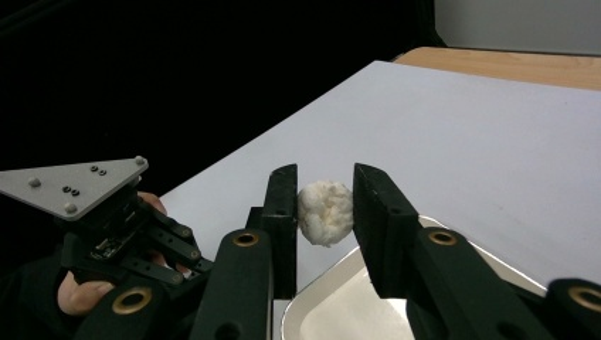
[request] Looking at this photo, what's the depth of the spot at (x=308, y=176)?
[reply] 395 mm.
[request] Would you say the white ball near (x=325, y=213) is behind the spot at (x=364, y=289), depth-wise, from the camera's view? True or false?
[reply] False.
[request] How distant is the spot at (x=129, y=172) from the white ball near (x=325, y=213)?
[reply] 176 mm.
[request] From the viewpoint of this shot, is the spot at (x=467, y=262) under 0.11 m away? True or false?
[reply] True.
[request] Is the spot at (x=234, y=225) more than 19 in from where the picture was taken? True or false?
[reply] False.
